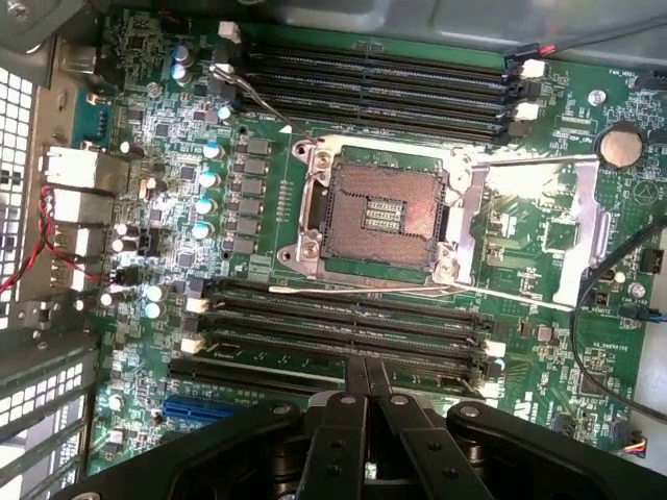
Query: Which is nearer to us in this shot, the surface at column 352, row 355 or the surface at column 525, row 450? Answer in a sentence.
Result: Pretty sure it's the surface at column 525, row 450.
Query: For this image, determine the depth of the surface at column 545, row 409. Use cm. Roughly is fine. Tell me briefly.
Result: 22cm or so.
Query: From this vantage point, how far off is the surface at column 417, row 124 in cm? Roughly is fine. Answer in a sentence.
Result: The depth is 21cm.
